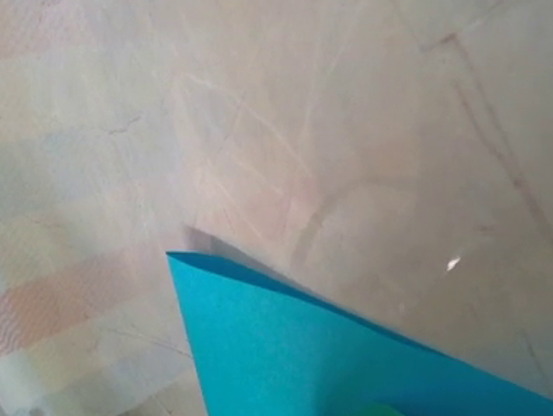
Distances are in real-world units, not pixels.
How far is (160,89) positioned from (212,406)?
2.55 inches

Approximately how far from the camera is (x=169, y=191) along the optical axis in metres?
0.109

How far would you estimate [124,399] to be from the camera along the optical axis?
183 mm

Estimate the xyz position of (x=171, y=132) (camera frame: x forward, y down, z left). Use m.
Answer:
(0.100, -0.013, 0.018)

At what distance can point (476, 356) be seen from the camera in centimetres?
6.2

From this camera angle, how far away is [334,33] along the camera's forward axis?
0.064 metres

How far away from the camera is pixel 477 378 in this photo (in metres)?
0.063

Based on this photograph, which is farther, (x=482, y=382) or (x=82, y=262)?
(x=82, y=262)

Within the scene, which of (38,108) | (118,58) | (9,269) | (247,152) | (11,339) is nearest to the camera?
(247,152)

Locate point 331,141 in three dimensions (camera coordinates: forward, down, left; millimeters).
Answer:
(70, -8, -7)

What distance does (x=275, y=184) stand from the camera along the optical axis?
82mm

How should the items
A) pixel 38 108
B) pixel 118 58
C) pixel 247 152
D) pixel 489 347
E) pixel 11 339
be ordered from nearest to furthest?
pixel 489 347, pixel 247 152, pixel 118 58, pixel 38 108, pixel 11 339

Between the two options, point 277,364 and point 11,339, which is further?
point 11,339

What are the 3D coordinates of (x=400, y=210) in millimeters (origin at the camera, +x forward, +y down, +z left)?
(65, 0, -15)

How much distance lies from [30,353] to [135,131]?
223 millimetres

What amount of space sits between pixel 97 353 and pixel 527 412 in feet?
0.523

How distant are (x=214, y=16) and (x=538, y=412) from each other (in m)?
0.066

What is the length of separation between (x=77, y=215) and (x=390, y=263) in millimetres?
111

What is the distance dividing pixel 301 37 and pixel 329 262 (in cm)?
3.0

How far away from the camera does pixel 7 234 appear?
229 mm

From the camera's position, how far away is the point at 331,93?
0.221ft

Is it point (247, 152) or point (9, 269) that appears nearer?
point (247, 152)

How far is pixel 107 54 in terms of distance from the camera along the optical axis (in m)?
0.109
